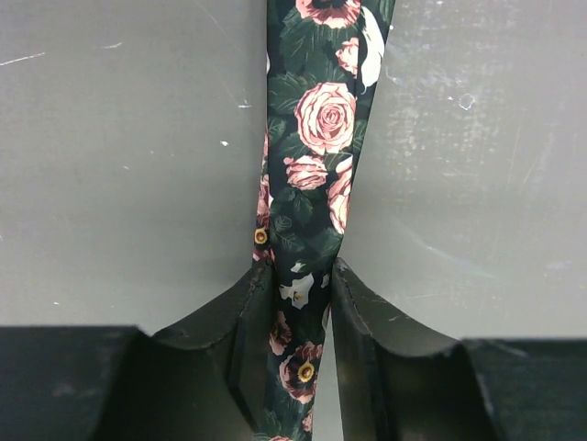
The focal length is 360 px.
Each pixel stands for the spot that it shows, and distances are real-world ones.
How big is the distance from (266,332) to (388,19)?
0.111 metres

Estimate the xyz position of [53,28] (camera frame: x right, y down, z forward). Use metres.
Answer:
(-0.092, -0.072, 0.133)

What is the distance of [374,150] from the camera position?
13.5cm

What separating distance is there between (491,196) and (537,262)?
0.113 ft

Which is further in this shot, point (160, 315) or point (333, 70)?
point (160, 315)

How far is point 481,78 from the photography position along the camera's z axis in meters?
0.124

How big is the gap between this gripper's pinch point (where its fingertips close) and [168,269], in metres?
0.060

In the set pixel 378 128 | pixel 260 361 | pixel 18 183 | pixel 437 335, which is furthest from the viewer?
pixel 18 183

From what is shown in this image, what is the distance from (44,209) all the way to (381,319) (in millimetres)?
153

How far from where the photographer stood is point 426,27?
0.396 feet

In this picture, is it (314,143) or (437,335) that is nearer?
(437,335)

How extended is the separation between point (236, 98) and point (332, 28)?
0.142ft

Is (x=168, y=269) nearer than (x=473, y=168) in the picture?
No

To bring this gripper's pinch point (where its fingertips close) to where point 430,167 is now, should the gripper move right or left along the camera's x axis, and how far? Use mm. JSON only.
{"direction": "right", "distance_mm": 49}

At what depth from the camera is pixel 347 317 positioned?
0.290 ft

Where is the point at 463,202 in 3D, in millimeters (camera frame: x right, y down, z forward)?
(64, -7, 137)

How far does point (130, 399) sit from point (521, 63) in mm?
145

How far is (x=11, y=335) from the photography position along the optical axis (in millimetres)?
35

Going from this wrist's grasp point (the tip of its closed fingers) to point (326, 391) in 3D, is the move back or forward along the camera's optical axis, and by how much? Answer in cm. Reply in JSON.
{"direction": "forward", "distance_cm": 2.2}

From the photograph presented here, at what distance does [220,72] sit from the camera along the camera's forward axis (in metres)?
0.132

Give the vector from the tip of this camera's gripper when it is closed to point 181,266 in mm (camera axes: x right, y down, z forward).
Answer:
(-53, 1, 9)

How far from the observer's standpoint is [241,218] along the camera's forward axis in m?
0.148

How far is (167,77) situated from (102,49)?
0.027 m

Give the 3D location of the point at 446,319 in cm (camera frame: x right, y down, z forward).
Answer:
(6.4, 4.2, 15.3)

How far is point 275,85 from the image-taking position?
11.8 cm

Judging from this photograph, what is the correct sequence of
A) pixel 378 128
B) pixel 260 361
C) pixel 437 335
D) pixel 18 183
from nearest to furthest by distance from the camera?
pixel 437 335, pixel 260 361, pixel 378 128, pixel 18 183

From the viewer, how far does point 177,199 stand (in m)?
0.149
